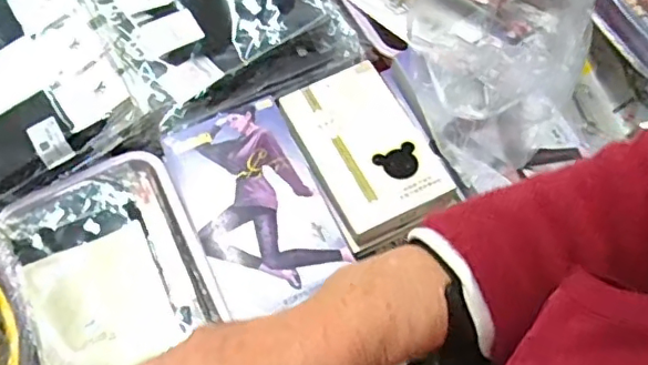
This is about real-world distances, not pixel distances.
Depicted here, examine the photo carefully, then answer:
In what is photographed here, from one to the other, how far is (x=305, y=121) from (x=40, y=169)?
33.5 cm

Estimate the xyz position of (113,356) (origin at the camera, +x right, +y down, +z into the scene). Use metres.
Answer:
(-0.237, 0.196, 0.702)

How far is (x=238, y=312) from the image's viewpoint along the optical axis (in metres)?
0.694

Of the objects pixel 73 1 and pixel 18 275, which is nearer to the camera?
pixel 18 275

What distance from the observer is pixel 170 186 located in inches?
31.17

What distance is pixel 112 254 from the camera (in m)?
0.752

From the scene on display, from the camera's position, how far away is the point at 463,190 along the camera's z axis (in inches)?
29.54

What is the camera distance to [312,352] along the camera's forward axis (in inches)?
11.50

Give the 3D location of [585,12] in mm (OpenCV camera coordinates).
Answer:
(294, -191, 694)

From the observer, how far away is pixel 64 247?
0.746 m

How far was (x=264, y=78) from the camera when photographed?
81.9 centimetres

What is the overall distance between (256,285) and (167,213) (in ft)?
0.527

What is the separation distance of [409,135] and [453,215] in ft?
1.501

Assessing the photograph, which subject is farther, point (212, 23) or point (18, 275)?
point (212, 23)

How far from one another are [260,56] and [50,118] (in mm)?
274

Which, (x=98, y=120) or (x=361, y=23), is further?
(x=361, y=23)

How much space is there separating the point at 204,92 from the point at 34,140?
0.708 feet

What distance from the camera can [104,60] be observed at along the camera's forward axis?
31.84 inches

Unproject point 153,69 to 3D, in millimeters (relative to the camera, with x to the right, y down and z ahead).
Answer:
(-222, -147, 802)

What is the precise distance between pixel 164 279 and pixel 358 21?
0.442 metres

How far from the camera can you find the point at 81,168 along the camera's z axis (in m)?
0.797
